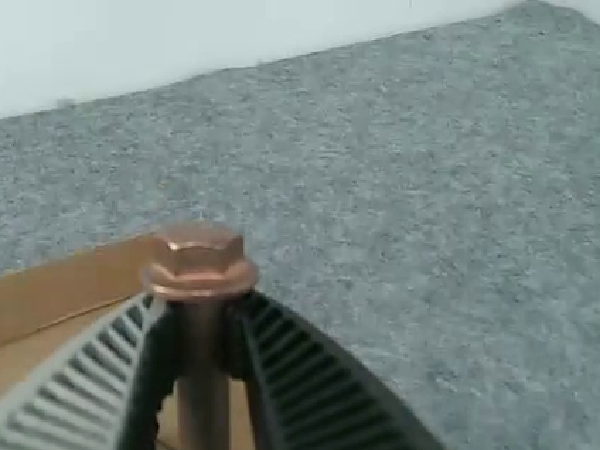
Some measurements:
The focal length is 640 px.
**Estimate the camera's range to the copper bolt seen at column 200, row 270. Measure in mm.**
approximately 101 mm

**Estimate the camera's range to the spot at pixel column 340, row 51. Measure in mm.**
approximately 471 mm

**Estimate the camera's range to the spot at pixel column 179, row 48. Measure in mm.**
approximately 436 mm

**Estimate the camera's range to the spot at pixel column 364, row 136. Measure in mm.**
approximately 402 mm

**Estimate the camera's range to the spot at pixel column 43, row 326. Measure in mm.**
approximately 271 mm

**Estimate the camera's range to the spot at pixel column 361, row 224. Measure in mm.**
approximately 345 mm

